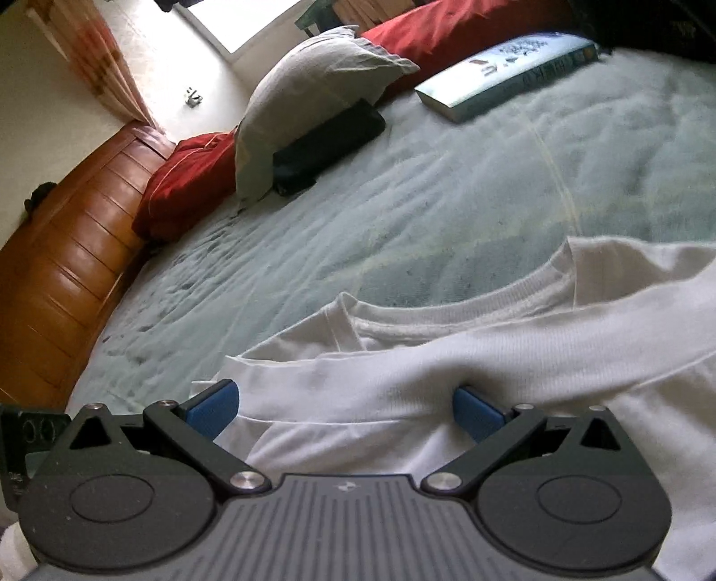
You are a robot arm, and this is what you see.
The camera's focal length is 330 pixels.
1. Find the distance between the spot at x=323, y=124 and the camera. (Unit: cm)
Maybe 52.2 cm.
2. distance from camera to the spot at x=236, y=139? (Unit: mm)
The camera is 701 mm from the spot at x=236, y=139.
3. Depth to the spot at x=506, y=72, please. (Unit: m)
Close to 0.313 m.
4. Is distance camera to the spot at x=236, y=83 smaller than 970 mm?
No
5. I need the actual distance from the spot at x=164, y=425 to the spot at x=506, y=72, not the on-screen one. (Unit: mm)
They're about 482 mm apart.
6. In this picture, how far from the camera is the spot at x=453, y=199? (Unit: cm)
The camera is 25.0 cm from the spot at x=453, y=199.
